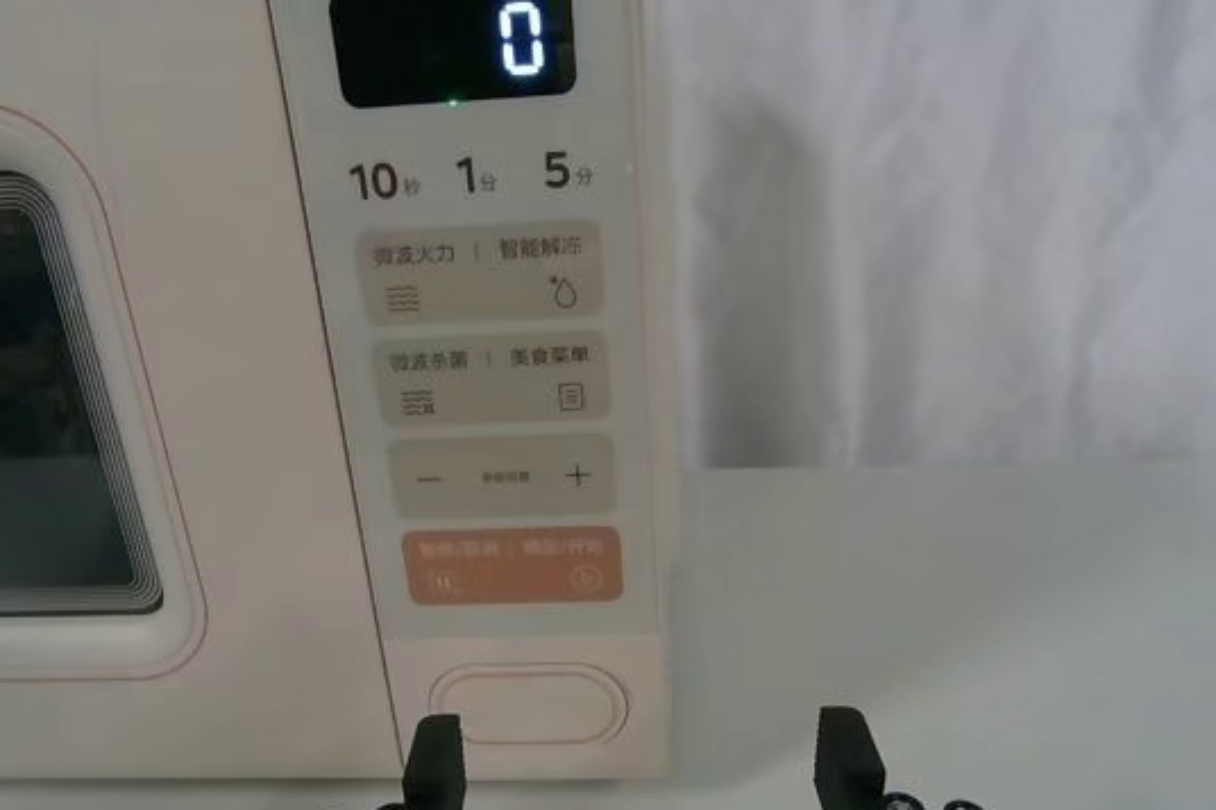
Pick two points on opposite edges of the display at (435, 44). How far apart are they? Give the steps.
Real size ≈ 5.2 cm
Endpoints: (338, 52), (573, 33)
Size in the image = √((573 - 338)² + (52 - 33)²) = 236 px
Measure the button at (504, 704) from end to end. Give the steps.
Real size ≈ 5.7 cm
Endpoints: (432, 704), (627, 704)
Size in the image = 627 - 432 = 195 px
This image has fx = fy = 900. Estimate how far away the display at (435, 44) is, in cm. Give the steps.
Depth = focal length × real size / size in the image = 900 × 5.2 / 236 = 19.8 cm
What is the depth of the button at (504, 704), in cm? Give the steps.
Depth = focal length × real size / size in the image = 900 × 5.7 / 195 = 26.3 cm
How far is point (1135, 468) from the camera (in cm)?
47.4
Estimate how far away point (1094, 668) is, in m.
0.326
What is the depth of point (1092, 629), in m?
0.348
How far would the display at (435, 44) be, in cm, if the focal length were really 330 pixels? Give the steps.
Depth = focal length × real size / size in the image = 330 × 5.2 / 236 = 7.3 cm
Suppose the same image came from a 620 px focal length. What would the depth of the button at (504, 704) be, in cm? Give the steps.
Depth = focal length × real size / size in the image = 620 × 5.7 / 195 = 18.1 cm
